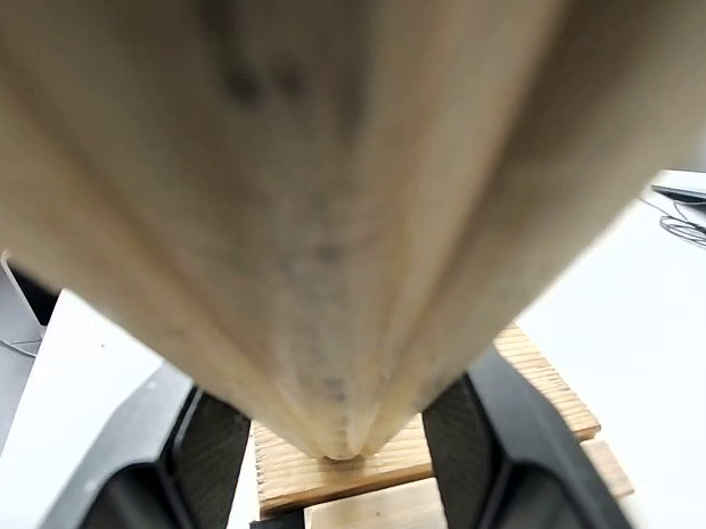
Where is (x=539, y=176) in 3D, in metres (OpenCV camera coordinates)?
(0.020, -0.009, 0.038)

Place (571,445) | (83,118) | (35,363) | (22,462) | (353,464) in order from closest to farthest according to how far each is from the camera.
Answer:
(83,118), (571,445), (353,464), (22,462), (35,363)

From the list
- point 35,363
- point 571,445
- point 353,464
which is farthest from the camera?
point 35,363

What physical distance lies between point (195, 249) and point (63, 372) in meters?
0.260

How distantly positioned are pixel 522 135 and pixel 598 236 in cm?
1.9

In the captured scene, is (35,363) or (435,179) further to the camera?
(35,363)

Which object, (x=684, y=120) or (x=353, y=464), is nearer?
(x=684, y=120)

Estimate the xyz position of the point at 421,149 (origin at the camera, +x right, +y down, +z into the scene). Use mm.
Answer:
(7, -11, 35)

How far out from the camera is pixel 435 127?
3.5 centimetres

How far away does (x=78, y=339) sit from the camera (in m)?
0.244

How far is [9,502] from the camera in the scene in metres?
0.161

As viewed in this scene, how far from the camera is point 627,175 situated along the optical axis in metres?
0.038

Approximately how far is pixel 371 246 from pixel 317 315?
0.53 inches

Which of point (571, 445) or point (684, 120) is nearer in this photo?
point (684, 120)

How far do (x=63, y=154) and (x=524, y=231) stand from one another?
0.050 metres

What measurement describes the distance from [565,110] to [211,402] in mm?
70

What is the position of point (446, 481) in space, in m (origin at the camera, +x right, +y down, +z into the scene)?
(0.020, 0.046, 0.071)

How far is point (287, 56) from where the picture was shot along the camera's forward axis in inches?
1.19

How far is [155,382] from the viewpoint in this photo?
0.214 ft

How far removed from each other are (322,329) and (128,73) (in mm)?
35

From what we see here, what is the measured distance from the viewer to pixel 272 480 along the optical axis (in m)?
0.116

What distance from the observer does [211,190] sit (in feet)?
0.119

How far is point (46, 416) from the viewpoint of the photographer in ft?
0.649
